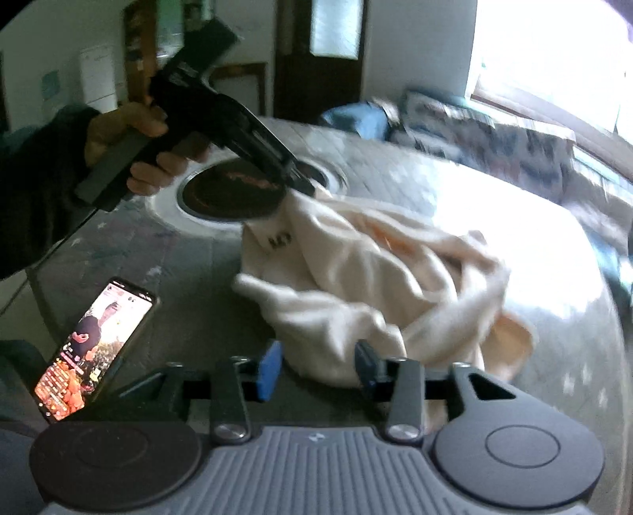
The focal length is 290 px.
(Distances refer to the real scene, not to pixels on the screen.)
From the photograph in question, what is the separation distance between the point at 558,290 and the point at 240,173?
21.12 inches

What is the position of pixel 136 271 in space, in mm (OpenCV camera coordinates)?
(-206, -3, 286)

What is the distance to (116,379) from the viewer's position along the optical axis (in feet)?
0.620

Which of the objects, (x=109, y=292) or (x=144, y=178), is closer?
(x=144, y=178)

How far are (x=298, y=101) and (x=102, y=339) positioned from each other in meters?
2.804

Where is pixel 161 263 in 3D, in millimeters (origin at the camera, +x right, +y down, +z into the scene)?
(-177, -12, 297)

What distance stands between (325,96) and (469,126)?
4.461ft

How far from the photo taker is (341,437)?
56mm

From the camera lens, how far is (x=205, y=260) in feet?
1.002

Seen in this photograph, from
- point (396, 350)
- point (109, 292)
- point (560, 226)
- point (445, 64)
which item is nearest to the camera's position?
point (396, 350)

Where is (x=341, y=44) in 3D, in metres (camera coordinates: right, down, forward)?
(0.214, -2.205, 2.198)

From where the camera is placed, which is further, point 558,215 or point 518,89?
point 518,89

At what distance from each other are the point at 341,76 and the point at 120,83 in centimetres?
371.3

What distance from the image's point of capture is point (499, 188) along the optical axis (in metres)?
0.532

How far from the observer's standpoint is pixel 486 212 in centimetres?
44.1

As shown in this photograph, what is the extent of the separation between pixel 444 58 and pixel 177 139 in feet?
6.880

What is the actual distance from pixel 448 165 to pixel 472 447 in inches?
25.91

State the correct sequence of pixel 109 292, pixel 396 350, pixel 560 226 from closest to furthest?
pixel 396 350, pixel 109 292, pixel 560 226

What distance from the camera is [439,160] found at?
60.2 centimetres

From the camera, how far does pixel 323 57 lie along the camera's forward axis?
2.091 metres

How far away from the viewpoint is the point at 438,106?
1.542m

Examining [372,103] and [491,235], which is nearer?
[491,235]

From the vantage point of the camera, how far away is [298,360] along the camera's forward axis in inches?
7.94
